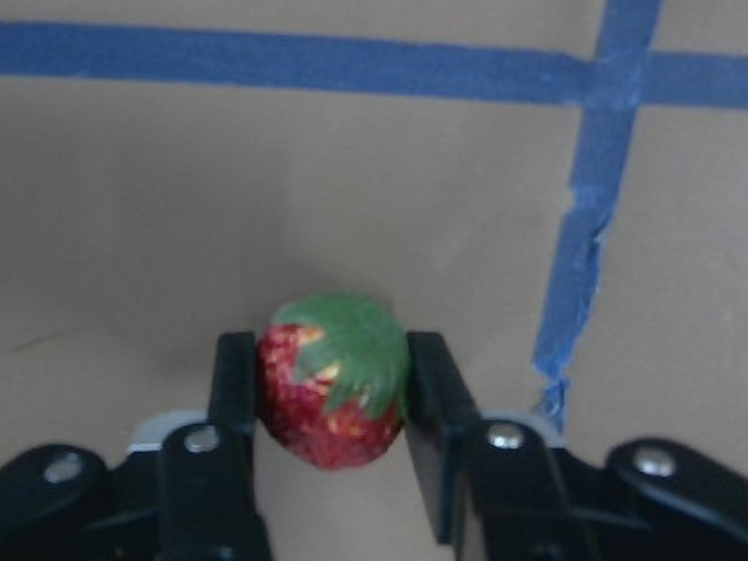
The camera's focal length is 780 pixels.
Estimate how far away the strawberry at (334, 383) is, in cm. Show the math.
True span ~ 3.0 cm
Endpoints: (330, 295), (339, 467)
Apparent span = sqrt((339 - 330)**2 + (467 - 295)**2) = 172 px
Depth = focal length * true span / apparent span = 780 * 3.0 / 172 = 13.6 cm
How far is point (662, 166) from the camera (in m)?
0.14
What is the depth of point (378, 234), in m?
0.15
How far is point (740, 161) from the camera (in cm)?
14.4
